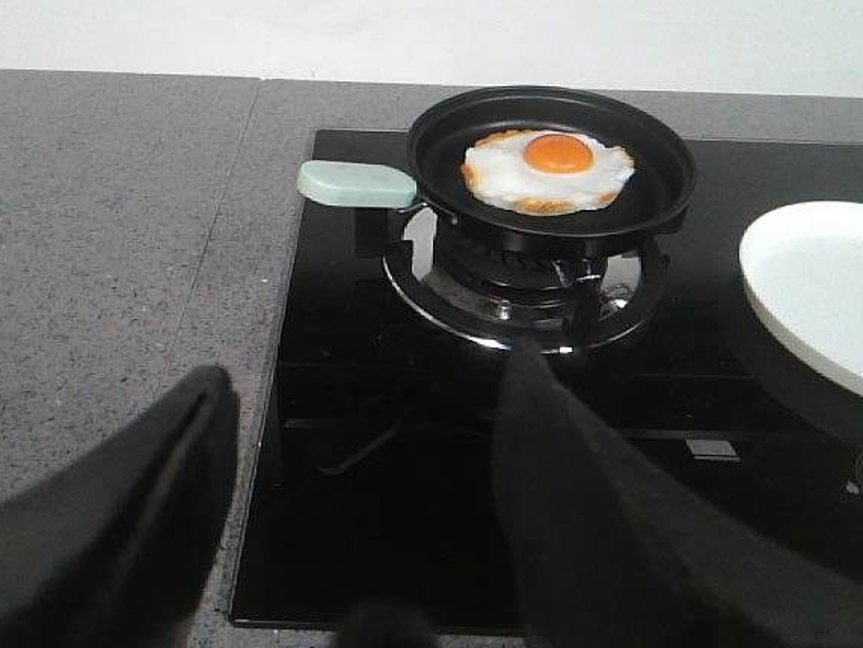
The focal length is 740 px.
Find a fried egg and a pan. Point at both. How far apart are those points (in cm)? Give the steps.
Fried egg: at (522, 171), depth ≈ 43.3 cm
Pan: at (649, 206), depth ≈ 41.7 cm
Offset across the image ≈ 7.1 cm
Depth offset = 43.3 − 41.7 = 1.6 cm
Straight-line distance = √(offset across the image² + depth offset²) = √(7.1² + 1.6²) = 7.3 cm
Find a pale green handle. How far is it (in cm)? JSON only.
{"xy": [331, 183], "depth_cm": 34.5}
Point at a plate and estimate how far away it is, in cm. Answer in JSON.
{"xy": [800, 254], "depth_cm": 48.6}
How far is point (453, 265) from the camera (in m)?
0.450
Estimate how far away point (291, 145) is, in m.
0.605
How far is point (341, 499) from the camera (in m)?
0.345
